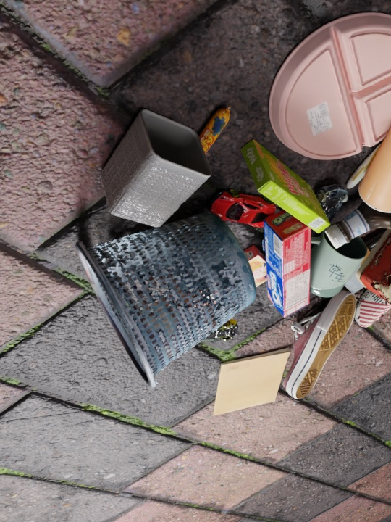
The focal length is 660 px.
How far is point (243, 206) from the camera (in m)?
0.982
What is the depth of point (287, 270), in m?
1.050
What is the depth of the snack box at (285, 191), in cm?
95.4
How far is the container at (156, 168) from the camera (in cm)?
84.1
